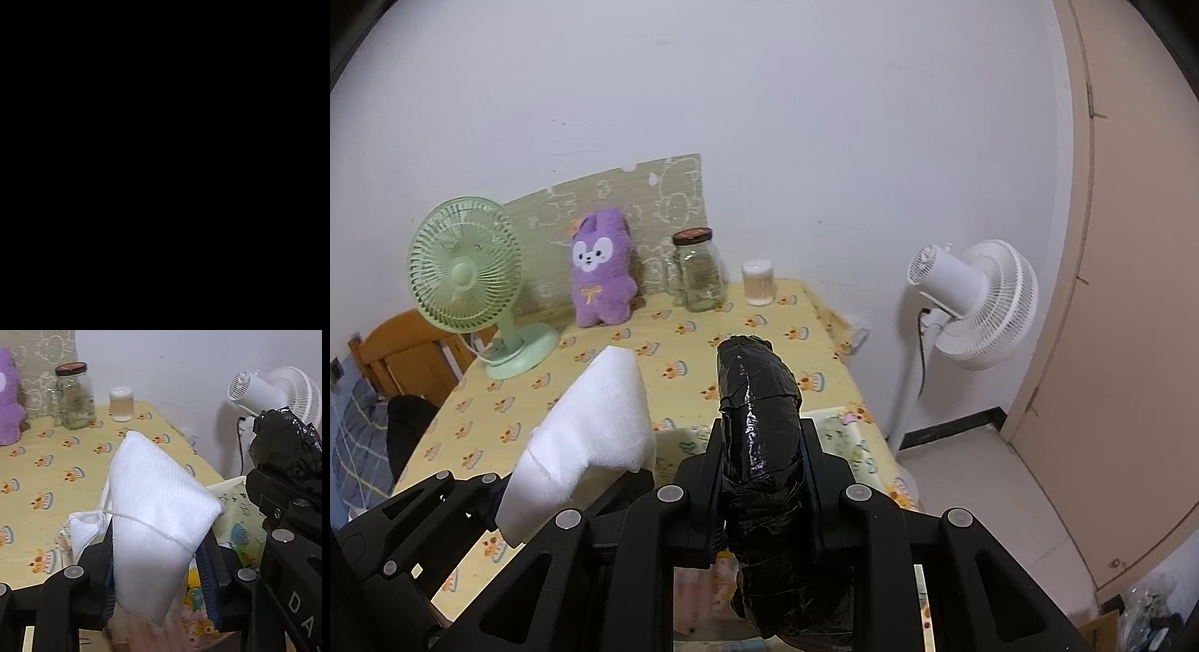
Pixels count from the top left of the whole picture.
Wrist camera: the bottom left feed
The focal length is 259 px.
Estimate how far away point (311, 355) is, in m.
0.88
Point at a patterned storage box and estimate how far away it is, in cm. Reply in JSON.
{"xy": [233, 500], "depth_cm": 26.4}
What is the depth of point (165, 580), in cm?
8.6
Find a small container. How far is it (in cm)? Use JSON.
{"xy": [122, 403], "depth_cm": 57.7}
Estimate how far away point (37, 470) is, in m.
0.43
